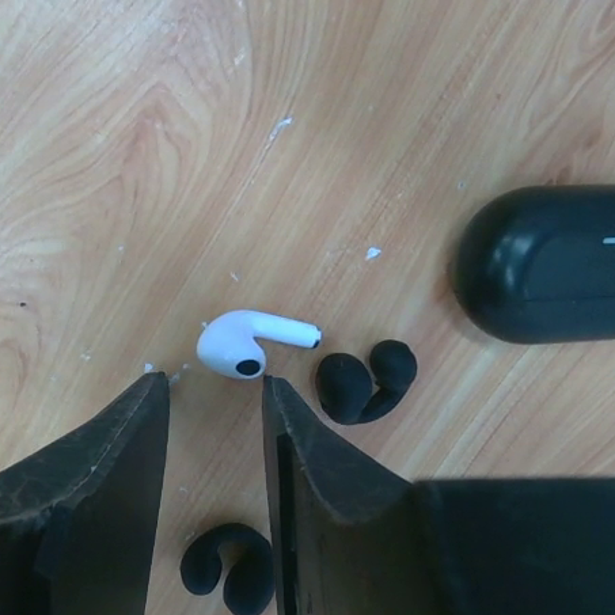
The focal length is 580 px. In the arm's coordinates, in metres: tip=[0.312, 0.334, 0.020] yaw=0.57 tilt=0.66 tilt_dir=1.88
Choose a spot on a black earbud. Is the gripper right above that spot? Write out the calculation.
Black earbud: pixel (345, 386)
Going straight down, the gripper lands at: (211, 386)
Gap right in the picture ≈ 0.032 m
Gap up in the picture ≈ 0.002 m
Picture right, in the arm's axes = (cos(yaw), sin(yaw)) = (cos(0.57), sin(0.57)) = (0.842, 0.540)
Picture up, in the arm's axes = (-sin(yaw), cos(yaw)) = (-0.540, 0.842)
Move = gap right × picture right + gap up × picture up = 0.032 × (0.842, 0.540) + 0.002 × (-0.540, 0.842) = (0.026, 0.019) m
New position = tip + move = (0.312, 0.334) + (0.026, 0.019) = (0.338, 0.353) m
Length of the move = √(0.026² + 0.019²) = 0.032 m
Lined up (within 0.02 m)? 0.032 ≥ 0.02, so no
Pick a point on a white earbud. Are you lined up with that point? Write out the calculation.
White earbud: pixel (228, 349)
Going straight down, the gripper lands at: (211, 386)
Gap right in the picture ≈ 0.004 m
Gap up in the picture ≈ 0.012 m
Picture right, in the arm's axes = (cos(yaw), sin(yaw)) = (cos(0.57), sin(0.57)) = (0.842, 0.540)
Picture up, in the arm's axes = (-sin(yaw), cos(yaw)) = (-0.540, 0.842)
Move = gap right × picture right + gap up × picture up = 0.004 × (0.842, 0.540) + 0.012 × (-0.540, 0.842) = (-0.003, 0.012) m
New position = tip + move = (0.312, 0.334) + (-0.003, 0.012) = (0.309, 0.346) m
Length of the move = √((-0.003)² + 0.012²) = 0.012 m
Lined up (within 0.02 m)? 0.012 < 0.02, so yes
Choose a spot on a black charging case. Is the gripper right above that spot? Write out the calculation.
Black charging case: pixel (588, 258)
Going straight down, the gripper lands at: (211, 386)
Gap right in the picture ≈ 0.085 m
Gap up in the picture ≈ 0.035 m
Picture right, in the arm's axes = (cos(yaw), sin(yaw)) = (cos(0.57), sin(0.57)) = (0.842, 0.540)
Picture up, in the arm's axes = (-sin(yaw), cos(yaw)) = (-0.540, 0.842)
Move = gap right × picture right + gap up × picture up = 0.085 × (0.842, 0.540) + 0.035 × (-0.540, 0.842) = (0.053, 0.075) m
New position = tip + move = (0.312, 0.334) + (0.053, 0.075) = (0.365, 0.409) m
Length of the move = √(0.053² + 0.075²) = 0.092 m
Lined up (within 0.02 m)? 0.092 ≥ 0.02, so no
